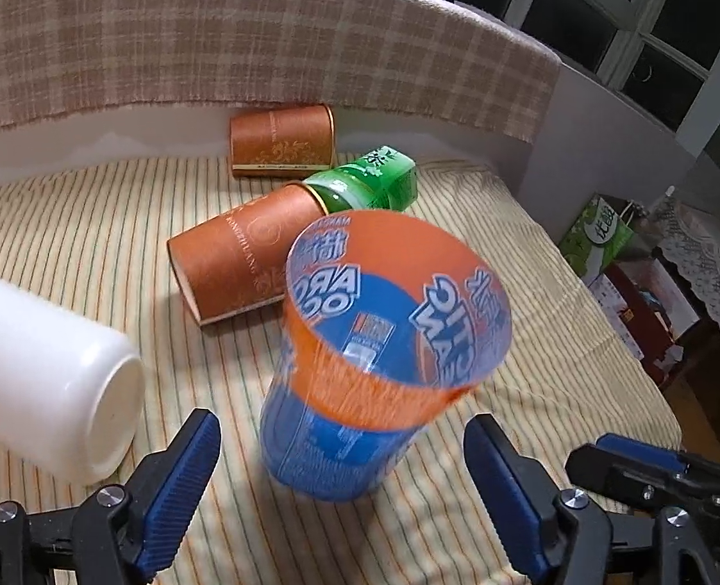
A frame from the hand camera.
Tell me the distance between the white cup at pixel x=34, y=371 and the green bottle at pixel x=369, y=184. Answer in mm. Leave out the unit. 224
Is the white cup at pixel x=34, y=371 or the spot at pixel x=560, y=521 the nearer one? spot at pixel x=560, y=521
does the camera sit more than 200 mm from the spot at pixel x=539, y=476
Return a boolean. False
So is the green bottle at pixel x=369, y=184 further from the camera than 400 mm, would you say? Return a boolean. False
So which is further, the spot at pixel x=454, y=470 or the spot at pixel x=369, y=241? spot at pixel x=454, y=470
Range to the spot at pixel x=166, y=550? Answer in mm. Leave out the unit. 64
